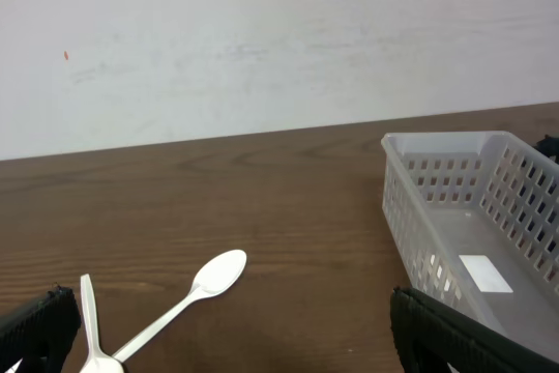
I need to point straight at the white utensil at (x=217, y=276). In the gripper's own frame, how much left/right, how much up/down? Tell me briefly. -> Move 1.2 centimetres to the left and 14.2 centimetres down.
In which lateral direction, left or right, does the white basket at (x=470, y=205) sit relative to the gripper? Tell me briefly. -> It's right for the white basket.
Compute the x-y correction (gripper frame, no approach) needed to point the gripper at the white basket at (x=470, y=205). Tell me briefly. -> You'd move 27.1 centimetres to the right and 11.2 centimetres down.
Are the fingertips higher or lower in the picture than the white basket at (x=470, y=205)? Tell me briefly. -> The fingertips are lower in the picture.
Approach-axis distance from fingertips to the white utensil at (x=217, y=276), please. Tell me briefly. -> Something like 17.6 centimetres.
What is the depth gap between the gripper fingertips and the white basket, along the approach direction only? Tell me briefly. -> 25.9 centimetres along the approach axis.
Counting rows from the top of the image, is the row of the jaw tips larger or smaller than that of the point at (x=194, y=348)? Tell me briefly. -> The row number is smaller for the jaw tips.
